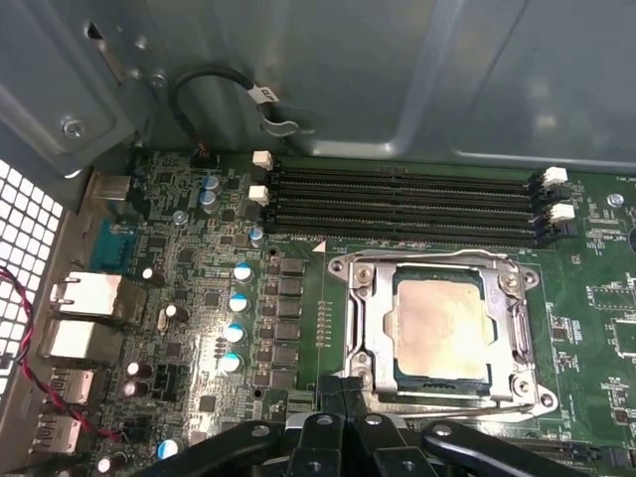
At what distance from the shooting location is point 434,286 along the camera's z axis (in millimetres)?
182

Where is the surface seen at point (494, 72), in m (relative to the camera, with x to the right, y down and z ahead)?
(0.072, -0.069, 0.157)

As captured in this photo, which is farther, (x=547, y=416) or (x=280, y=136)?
(x=280, y=136)

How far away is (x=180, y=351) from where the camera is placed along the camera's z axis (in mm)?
178

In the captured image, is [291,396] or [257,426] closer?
[257,426]

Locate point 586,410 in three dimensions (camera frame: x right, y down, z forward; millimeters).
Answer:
(118, 73, 170)

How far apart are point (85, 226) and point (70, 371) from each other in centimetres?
6.2

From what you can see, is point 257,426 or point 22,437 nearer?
point 257,426

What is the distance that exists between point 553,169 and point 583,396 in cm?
10.6

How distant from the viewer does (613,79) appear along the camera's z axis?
0.157m

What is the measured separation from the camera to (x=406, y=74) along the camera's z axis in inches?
6.47

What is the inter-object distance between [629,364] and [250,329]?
173 millimetres

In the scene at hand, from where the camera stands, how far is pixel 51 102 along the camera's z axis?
13.1cm

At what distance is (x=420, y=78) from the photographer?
16.5cm

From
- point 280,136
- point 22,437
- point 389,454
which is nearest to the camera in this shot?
point 389,454

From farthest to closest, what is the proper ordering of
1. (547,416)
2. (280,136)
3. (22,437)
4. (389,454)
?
(280,136), (547,416), (22,437), (389,454)

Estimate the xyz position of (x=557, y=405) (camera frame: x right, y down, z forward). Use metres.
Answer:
(0.106, 0.071, 0.171)

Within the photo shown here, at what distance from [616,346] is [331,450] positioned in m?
0.161

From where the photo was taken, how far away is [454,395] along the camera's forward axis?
0.547 feet

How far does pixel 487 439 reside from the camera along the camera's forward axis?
0.102 metres

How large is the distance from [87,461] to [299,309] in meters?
0.105

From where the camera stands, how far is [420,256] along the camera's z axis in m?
0.192
